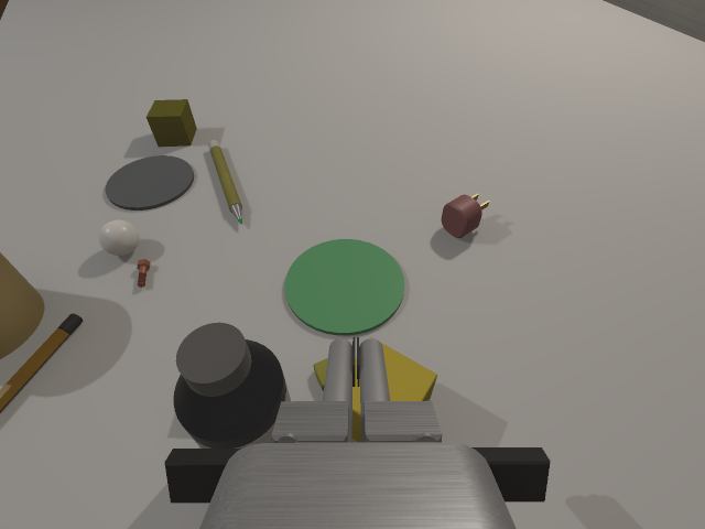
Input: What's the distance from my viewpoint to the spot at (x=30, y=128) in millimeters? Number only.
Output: 516
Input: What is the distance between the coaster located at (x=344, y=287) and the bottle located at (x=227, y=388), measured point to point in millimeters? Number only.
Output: 172
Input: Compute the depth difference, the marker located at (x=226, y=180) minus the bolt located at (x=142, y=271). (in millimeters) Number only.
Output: 73
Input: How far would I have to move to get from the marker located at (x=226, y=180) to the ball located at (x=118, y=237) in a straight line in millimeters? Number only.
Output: 118
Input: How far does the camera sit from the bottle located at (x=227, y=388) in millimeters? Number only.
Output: 181
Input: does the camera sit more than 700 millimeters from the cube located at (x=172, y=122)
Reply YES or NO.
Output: NO
